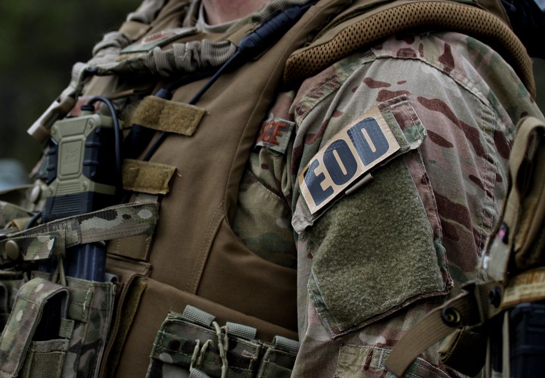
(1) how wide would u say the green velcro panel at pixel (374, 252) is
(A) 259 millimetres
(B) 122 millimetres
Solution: (B) 122 millimetres
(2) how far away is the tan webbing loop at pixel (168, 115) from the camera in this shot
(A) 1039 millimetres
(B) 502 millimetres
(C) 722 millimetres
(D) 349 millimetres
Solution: (A) 1039 millimetres
